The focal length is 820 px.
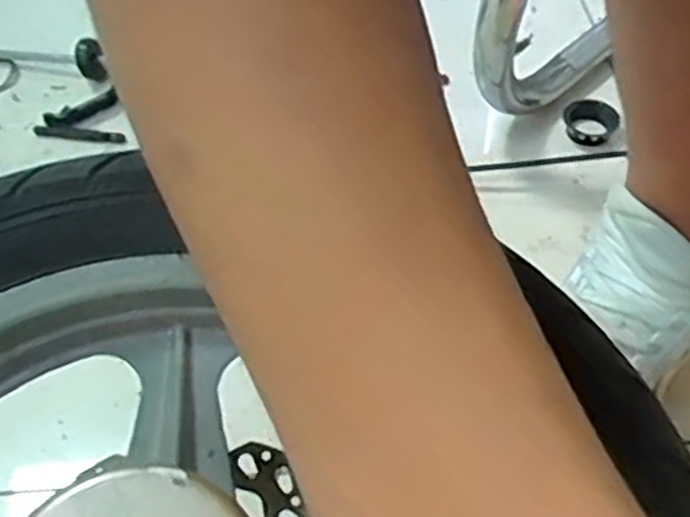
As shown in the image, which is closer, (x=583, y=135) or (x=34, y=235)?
(x=34, y=235)

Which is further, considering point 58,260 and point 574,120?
point 574,120

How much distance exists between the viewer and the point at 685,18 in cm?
26.3

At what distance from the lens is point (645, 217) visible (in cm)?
38.4

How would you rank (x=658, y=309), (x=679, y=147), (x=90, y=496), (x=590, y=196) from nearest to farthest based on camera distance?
1. (x=90, y=496)
2. (x=679, y=147)
3. (x=658, y=309)
4. (x=590, y=196)

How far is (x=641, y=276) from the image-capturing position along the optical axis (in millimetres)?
399

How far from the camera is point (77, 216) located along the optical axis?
0.237 meters

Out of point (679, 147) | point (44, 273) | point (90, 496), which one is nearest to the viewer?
point (90, 496)

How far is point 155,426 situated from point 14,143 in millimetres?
455

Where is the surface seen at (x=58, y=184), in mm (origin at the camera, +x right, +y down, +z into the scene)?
(-83, -21, 238)

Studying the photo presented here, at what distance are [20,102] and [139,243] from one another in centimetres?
48.3

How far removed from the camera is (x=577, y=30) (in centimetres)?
80.0

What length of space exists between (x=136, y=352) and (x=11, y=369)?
1.36 inches

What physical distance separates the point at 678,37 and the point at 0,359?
23.2cm

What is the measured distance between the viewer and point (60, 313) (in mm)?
234

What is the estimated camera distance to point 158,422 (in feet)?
0.773

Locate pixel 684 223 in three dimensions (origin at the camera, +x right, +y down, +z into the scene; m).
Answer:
(0.157, -0.016, 0.378)

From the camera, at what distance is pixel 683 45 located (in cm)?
27.1

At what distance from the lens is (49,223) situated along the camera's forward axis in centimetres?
23.6

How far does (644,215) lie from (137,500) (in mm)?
291

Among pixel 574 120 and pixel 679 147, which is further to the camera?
pixel 574 120

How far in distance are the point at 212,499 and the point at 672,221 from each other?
0.936ft

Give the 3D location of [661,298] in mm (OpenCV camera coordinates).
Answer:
(154, 19, 398)
